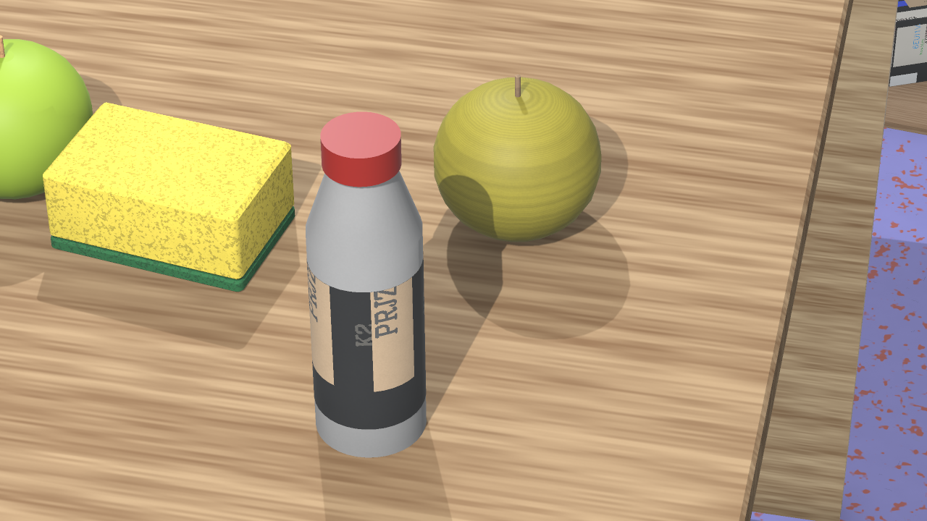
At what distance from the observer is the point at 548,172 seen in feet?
3.703

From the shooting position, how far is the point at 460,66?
128.0 cm

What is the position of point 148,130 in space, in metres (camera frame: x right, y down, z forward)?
(-0.138, -0.057, 1.169)

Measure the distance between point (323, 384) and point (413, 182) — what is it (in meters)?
0.181

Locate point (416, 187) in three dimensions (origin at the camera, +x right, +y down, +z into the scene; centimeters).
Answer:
(-2.1, -3.3, 120.4)

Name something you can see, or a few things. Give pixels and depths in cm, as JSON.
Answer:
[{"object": "sponge", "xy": [170, 196], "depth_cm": 113.1}]

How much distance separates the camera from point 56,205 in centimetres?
115.2

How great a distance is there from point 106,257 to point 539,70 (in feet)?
0.792

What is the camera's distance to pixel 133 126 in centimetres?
117.1

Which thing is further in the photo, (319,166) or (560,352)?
(319,166)

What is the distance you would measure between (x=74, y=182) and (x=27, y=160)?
0.106ft

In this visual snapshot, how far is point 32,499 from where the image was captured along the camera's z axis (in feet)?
3.424

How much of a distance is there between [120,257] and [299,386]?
0.115 metres

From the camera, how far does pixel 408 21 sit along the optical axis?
1.311 m

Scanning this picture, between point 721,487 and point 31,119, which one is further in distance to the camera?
point 31,119

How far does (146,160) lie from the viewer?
1151 millimetres

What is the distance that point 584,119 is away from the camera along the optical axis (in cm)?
114.7

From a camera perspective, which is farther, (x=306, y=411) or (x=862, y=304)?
(x=862, y=304)
